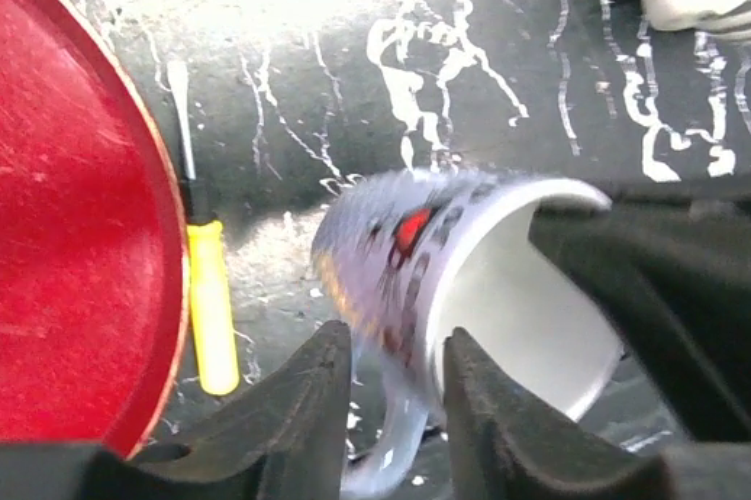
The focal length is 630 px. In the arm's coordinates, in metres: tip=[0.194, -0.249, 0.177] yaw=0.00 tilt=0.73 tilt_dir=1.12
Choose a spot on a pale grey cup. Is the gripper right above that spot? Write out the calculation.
Pale grey cup: at (429, 261)
Where the gripper would land: (393, 338)
Gap right in the picture ≈ 0.006 m
Gap up in the picture ≈ 0.020 m
Picture right, in the arm's axes = (cos(yaw), sin(yaw)) = (cos(0.00), sin(0.00)) = (1.000, 0.000)
Picture up, in the arm's axes = (-sin(yaw), cos(yaw)) = (0.000, 1.000)
Move = gap right * picture right + gap up * picture up = 0.006 * (1.000, 0.000) + 0.020 * (0.000, 1.000) = (0.006, 0.020) m
New position = tip + move = (0.194, -0.249) + (0.006, 0.020) = (0.200, -0.229) m
Distance to move = sqrt(0.006^2 + 0.020^2) = 0.021 m
Lined up (within 0.02 m)? 0.021 >= 0.02, so no
